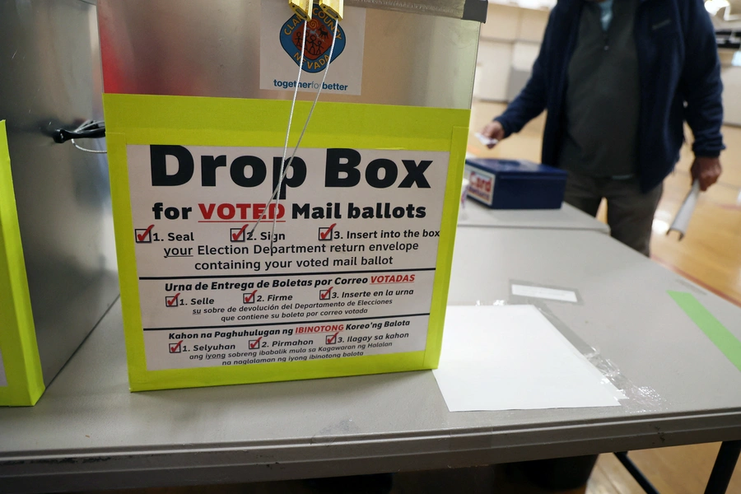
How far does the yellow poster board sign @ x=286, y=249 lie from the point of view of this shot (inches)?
25.7 inches
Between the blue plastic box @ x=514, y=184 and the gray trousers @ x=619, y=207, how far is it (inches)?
23.2 inches
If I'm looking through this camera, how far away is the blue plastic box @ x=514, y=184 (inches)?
58.3 inches
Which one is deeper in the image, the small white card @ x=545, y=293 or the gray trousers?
The gray trousers
